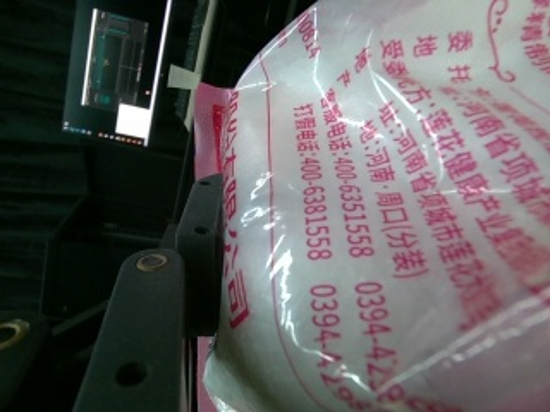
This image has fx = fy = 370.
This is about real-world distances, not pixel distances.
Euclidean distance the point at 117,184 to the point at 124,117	0.36 m
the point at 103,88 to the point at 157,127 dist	0.29 m
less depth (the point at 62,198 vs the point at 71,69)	the point at 71,69
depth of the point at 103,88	1.67 m
